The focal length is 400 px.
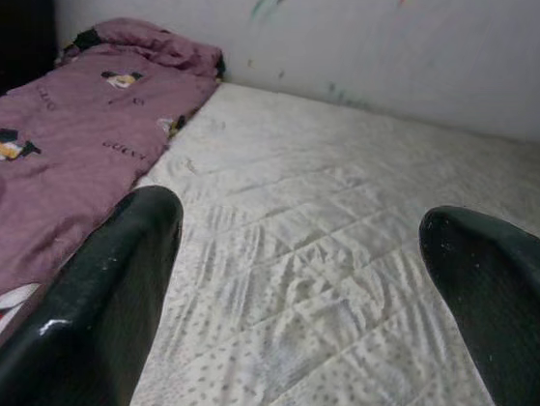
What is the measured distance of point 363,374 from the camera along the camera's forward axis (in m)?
0.507

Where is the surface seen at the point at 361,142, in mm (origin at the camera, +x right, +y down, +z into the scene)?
(271, -178, 1150)

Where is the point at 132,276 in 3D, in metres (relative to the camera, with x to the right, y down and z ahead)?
(-0.024, 0.013, 0.071)

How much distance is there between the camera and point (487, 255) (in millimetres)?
75

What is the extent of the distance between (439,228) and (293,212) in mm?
693

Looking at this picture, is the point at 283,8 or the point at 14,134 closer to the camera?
the point at 14,134

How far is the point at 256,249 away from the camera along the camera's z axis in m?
0.674

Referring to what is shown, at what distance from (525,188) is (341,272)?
0.764 meters

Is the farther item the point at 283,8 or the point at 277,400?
the point at 283,8

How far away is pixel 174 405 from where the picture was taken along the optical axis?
0.440 metres

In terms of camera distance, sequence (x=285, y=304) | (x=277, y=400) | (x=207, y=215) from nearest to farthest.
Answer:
(x=277, y=400), (x=285, y=304), (x=207, y=215)

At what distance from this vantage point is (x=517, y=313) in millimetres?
66

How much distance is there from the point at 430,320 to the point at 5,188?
2.365ft

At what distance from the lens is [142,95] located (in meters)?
1.063

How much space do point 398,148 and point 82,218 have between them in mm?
890

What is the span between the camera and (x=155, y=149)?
2.849 feet

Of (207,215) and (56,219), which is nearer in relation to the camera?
(56,219)

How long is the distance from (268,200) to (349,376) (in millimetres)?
391

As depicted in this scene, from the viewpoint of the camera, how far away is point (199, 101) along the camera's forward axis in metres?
1.136

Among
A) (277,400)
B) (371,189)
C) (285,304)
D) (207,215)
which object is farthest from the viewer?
(371,189)

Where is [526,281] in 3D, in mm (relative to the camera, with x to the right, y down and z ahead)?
(43, 13, 64)

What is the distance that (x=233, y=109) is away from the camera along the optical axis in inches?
46.53

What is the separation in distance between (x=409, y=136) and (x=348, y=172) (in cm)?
41.5
